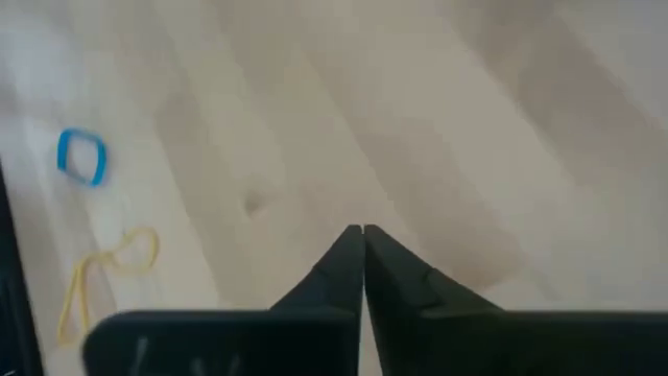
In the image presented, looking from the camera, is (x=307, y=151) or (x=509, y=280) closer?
(x=509, y=280)

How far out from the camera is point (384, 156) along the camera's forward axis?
0.728ft

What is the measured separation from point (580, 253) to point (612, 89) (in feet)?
0.31

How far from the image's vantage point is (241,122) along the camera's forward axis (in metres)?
0.26

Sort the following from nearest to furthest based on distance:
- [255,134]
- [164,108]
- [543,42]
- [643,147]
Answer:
[643,147], [543,42], [255,134], [164,108]

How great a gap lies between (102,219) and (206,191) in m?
0.11

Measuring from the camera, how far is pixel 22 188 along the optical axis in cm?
33.0

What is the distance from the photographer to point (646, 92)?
18.2 centimetres

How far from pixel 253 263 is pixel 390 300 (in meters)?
0.18

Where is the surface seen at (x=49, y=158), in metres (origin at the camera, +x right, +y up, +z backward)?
(-0.273, 0.029, -0.324)

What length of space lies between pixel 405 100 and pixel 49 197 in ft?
1.09

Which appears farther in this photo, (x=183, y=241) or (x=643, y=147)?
(x=183, y=241)

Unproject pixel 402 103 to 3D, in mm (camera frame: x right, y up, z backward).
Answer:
(47, 56, -224)

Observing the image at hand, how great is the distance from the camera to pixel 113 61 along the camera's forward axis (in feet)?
1.04

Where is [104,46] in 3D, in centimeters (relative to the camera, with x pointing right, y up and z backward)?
(-22.0, 13.8, -32.6)

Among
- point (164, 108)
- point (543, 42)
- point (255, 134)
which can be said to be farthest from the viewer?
point (164, 108)

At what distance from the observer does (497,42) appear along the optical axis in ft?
0.69

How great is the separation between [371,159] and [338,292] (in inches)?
6.61

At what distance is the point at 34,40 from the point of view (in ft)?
1.19

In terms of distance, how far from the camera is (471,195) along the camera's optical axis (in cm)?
20.1

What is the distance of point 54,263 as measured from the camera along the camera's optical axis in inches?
11.80

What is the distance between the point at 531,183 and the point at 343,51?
15.1cm
